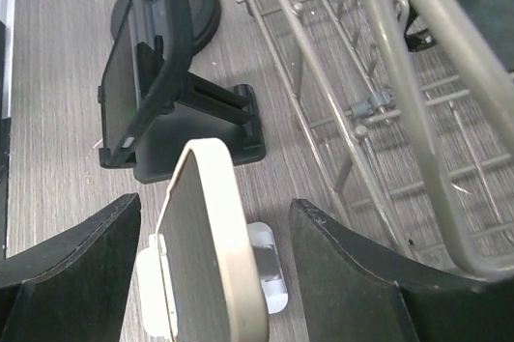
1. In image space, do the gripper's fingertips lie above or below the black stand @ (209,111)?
below
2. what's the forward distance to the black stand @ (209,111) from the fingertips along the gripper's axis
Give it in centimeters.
11.7
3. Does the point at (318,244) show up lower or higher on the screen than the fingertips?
lower
